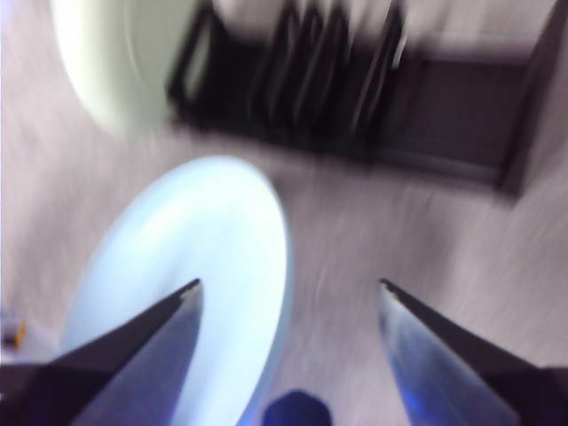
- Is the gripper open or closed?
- Open
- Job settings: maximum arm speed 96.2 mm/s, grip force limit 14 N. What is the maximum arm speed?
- 96.2 mm/s
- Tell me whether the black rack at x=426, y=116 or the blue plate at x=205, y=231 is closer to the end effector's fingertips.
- The blue plate
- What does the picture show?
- A blurry view past two gripper fingers shows a light blue plate, a pale green dish and a black rack on a greyish surface.
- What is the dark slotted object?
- It looks like a black dish rack.
